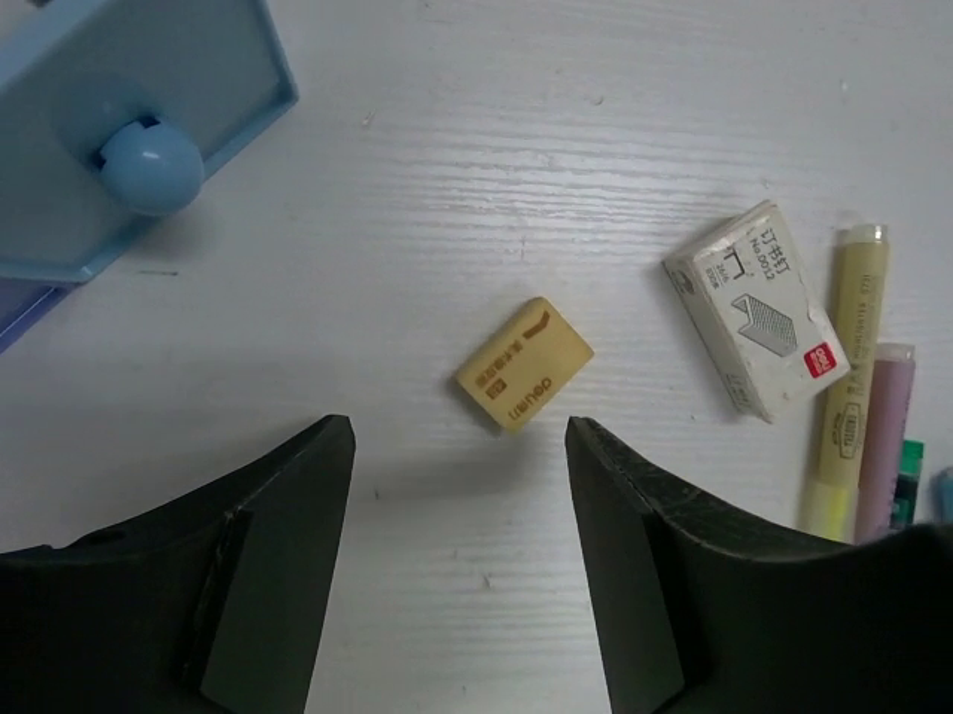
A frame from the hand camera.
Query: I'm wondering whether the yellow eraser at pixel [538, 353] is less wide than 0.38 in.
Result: no
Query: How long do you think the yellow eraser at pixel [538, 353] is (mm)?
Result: 31 mm
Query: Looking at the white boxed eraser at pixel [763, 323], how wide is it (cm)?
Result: 3.2 cm
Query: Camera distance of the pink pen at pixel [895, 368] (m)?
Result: 0.178 m
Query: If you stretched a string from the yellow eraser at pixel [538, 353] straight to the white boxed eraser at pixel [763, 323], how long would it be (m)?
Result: 0.064 m
